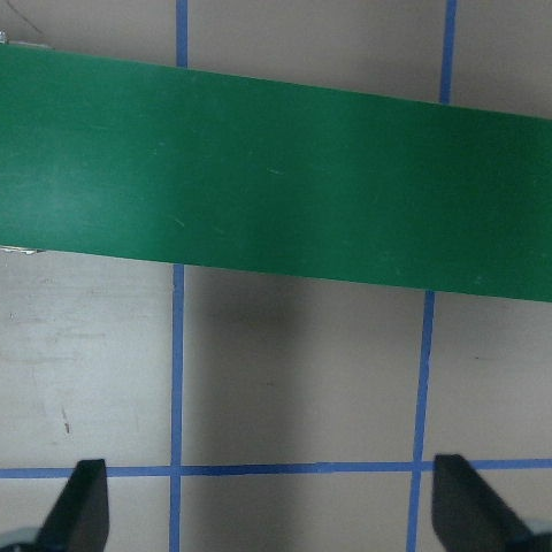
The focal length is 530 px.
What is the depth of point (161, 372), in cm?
50.3
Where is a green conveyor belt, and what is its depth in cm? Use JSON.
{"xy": [30, 148], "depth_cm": 40.5}
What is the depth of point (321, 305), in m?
0.507
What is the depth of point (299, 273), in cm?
43.2
